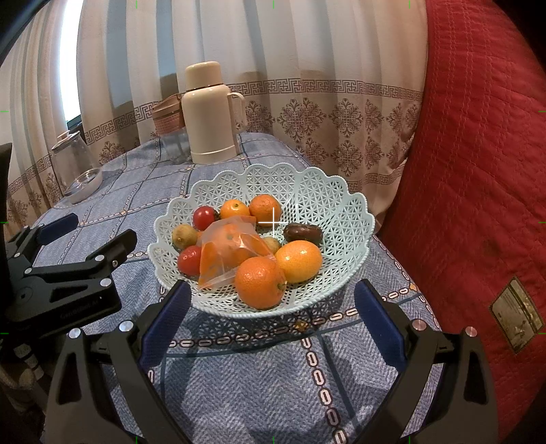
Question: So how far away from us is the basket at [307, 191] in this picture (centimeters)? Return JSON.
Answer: {"value_cm": 26.4}

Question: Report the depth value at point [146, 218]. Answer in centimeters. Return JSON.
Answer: {"value_cm": 30.2}

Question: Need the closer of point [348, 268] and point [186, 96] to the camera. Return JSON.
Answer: {"value": "point [348, 268]"}

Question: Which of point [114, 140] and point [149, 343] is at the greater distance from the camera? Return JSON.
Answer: {"value": "point [114, 140]"}

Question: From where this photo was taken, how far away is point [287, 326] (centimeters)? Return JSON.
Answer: {"value_cm": 15.6}

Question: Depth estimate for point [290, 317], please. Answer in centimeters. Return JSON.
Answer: {"value_cm": 16.2}

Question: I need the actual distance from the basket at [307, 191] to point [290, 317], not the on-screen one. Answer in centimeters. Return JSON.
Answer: {"value_cm": 16.0}

